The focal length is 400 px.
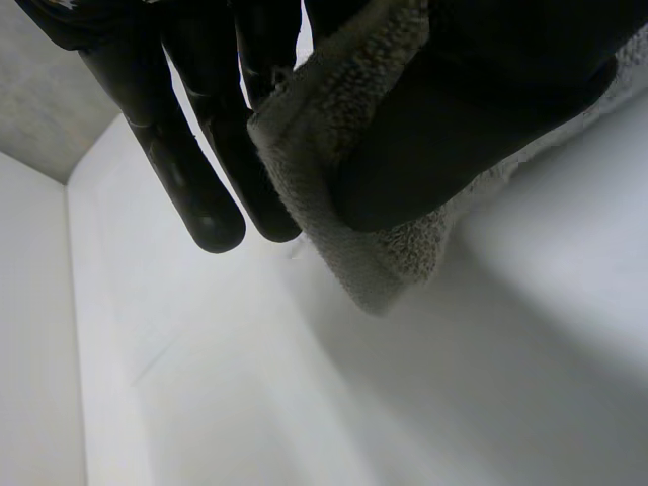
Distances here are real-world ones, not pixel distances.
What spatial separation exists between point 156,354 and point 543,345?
0.960ft

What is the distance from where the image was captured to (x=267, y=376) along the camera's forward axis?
26.1 centimetres

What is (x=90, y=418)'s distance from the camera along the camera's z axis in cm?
35.9

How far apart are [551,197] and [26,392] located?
17.20 inches

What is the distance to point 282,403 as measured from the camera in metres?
0.247

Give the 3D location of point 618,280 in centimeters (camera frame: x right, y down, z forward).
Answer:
(13.1, 1.5, 17.5)

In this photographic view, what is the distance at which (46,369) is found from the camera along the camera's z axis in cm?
38.1

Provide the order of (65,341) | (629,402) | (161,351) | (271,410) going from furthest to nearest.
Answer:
(65,341) → (161,351) → (271,410) → (629,402)

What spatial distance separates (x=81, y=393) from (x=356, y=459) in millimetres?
311

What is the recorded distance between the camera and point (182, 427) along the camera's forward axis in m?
0.287

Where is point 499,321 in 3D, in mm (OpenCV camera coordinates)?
(86, 37, 196)

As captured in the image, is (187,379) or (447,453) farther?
(187,379)

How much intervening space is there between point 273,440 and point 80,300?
348 mm

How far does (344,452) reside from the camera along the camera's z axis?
0.704ft

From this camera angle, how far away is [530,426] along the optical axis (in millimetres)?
175

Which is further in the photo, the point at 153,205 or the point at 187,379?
the point at 153,205

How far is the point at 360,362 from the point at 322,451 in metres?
0.053

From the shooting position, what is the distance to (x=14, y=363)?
362 mm

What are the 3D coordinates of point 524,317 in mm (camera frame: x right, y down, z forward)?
(96, 34, 191)

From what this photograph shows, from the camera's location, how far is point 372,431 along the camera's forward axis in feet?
0.691

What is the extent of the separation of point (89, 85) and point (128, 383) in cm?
53.4

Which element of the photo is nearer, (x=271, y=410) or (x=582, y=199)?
(x=582, y=199)

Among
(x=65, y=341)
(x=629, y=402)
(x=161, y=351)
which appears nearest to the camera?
(x=629, y=402)
